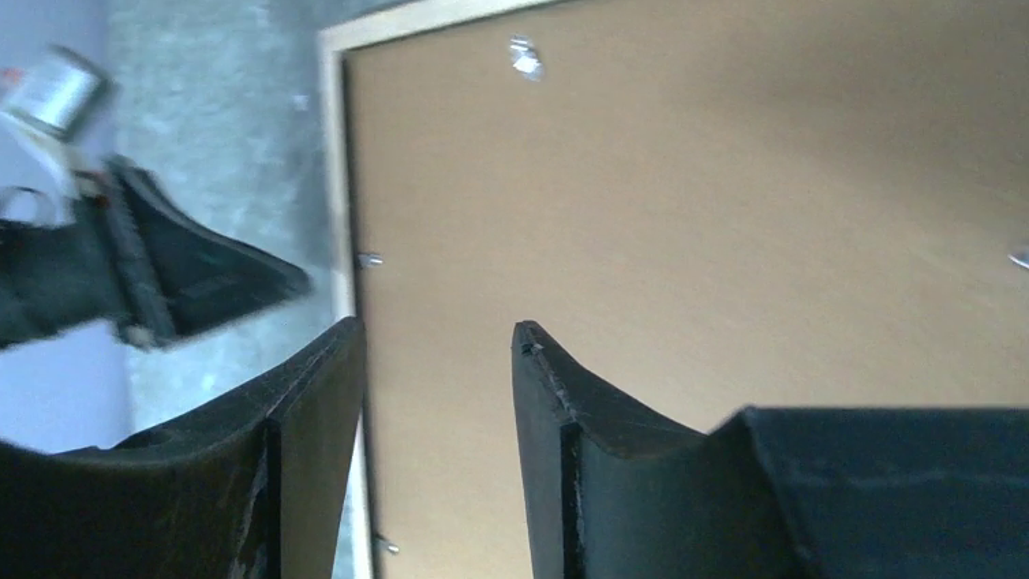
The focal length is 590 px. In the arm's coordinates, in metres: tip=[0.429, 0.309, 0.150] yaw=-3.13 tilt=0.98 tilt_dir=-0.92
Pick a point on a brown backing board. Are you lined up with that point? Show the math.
Brown backing board: at (733, 201)
Going straight down, the gripper lands at: (662, 267)
Offset right in the image ≈ 0.027 m
Offset up in the image ≈ 0.029 m
Image right, in the arm's axes = (cos(yaw), sin(yaw)) = (cos(-3.13), sin(-3.13)) = (-1.000, -0.012)
Image up, in the arm's axes = (-sin(yaw), cos(yaw)) = (0.012, -1.000)
Move = offset right × image right + offset up × image up = 0.027 × (-1.000, -0.012) + 0.029 × (0.012, -1.000) = (-0.027, -0.029) m
New position = tip + move = (0.429, 0.309) + (-0.027, -0.029) = (0.402, 0.280) m
Distance to move = √((-0.027)² + (-0.029)²) = 0.040 m
Lined up (within 0.02 m)? 0.040 ≥ 0.02, so no
